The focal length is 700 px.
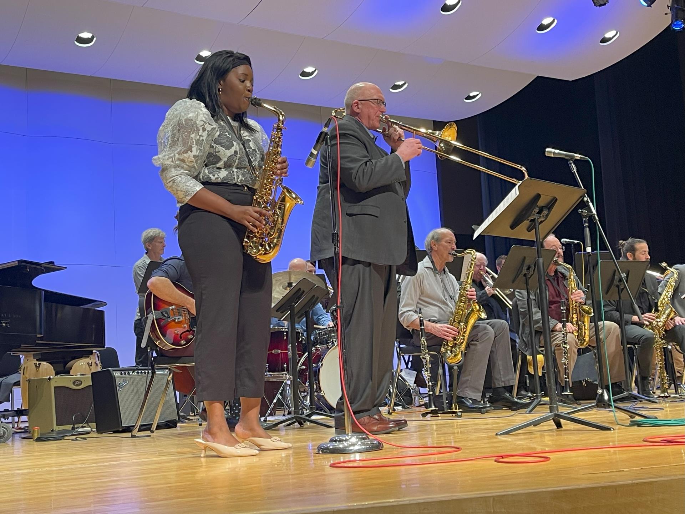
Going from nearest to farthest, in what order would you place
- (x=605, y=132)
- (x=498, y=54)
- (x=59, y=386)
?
1. (x=59, y=386)
2. (x=498, y=54)
3. (x=605, y=132)

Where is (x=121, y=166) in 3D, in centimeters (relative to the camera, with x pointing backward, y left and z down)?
(-824, 261, -106)

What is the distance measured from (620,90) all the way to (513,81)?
1.95 metres

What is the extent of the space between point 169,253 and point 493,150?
4.93 metres

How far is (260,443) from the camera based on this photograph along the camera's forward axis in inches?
105

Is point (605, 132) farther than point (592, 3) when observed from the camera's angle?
Yes

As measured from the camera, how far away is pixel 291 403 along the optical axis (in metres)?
6.00

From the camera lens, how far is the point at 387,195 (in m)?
3.21

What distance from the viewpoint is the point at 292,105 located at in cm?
925

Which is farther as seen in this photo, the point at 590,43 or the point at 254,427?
the point at 590,43

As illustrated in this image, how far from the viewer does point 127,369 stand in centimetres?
486

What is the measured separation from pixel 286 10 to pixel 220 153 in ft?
13.7

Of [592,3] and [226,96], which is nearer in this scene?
[226,96]

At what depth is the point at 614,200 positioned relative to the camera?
9695mm

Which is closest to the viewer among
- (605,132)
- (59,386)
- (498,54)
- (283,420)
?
(283,420)

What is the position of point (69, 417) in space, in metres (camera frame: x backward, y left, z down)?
(-5.11, 1.99, 1.17)

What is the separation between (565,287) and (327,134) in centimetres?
373

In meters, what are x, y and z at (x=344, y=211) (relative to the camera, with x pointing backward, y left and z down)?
(-3.15, -0.01, -0.21)

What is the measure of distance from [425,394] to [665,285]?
244cm

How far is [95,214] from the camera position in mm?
8016

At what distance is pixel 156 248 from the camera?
598 cm

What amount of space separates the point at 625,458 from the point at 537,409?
10.1 ft

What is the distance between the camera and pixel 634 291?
5.36 meters
